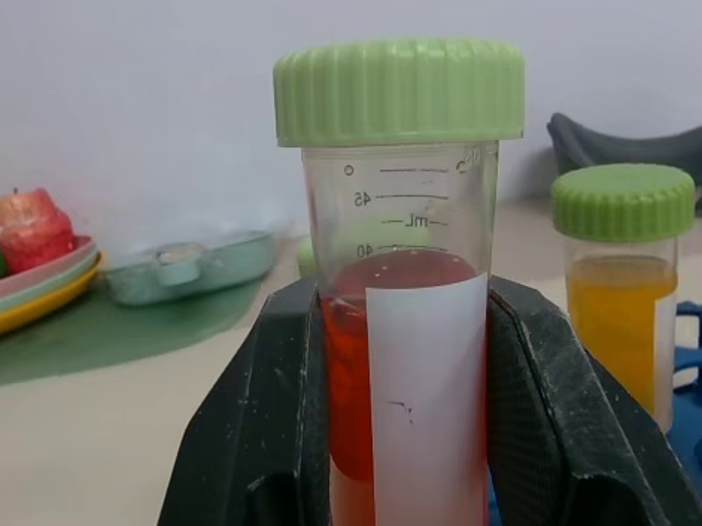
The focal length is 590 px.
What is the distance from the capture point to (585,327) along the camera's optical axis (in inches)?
6.39

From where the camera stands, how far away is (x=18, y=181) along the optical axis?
551 mm

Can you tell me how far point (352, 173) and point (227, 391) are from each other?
0.031 metres

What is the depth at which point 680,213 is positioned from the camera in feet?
0.473

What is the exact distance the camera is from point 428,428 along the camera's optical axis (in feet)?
0.260

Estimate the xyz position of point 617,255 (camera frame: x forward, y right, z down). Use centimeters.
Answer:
(15.0, 6.8, -0.2)

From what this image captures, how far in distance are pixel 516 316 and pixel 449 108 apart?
28 millimetres

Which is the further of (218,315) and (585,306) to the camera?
(218,315)

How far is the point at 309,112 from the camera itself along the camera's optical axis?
0.232 feet

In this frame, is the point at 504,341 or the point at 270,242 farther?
the point at 270,242

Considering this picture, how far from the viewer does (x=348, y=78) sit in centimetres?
6.7

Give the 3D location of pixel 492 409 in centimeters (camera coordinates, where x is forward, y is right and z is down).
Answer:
(8.2, 1.9, 2.0)

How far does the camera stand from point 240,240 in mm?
498

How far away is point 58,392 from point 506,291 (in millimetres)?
347

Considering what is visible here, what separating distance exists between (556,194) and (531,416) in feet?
0.334

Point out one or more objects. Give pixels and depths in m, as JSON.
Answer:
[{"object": "red tube", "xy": [395, 376], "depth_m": 0.078}]

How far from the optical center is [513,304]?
0.261 ft

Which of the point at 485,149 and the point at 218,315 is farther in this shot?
the point at 218,315
